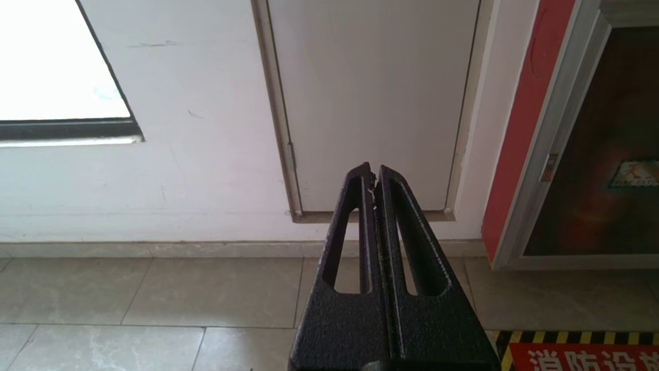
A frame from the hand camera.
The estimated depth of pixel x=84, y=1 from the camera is 93.4 cm.
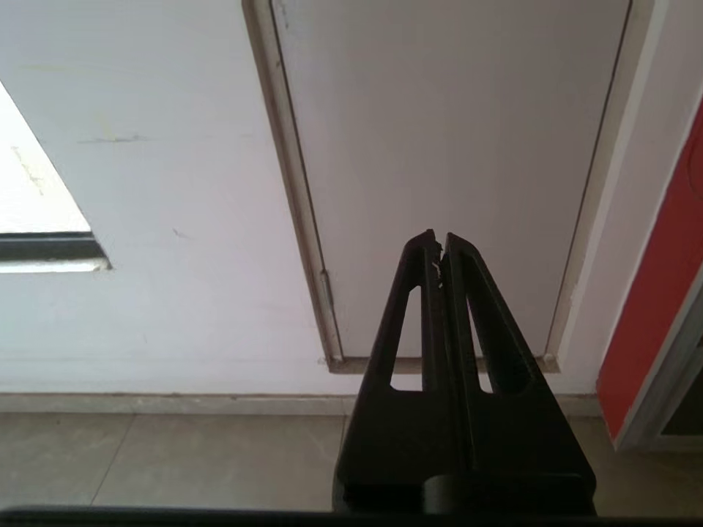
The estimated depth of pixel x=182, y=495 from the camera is 121.6 cm.
